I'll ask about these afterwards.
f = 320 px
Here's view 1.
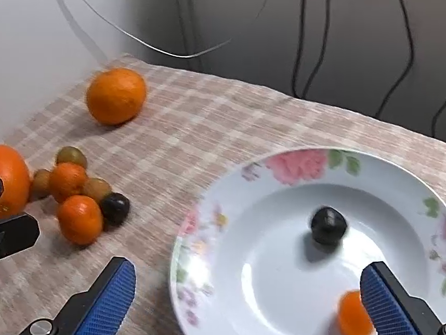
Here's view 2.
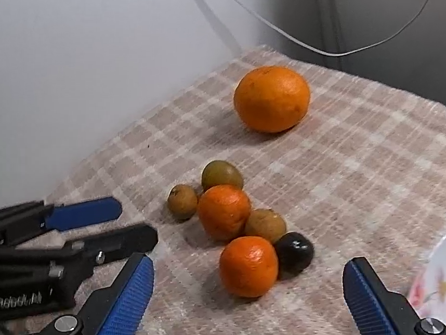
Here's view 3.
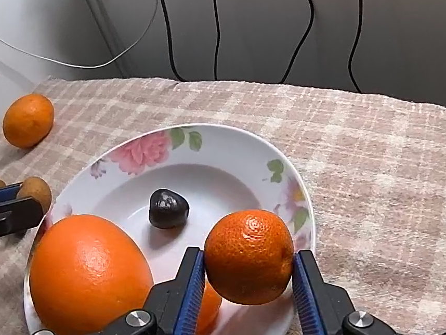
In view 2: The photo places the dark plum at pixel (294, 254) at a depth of 19 cm.
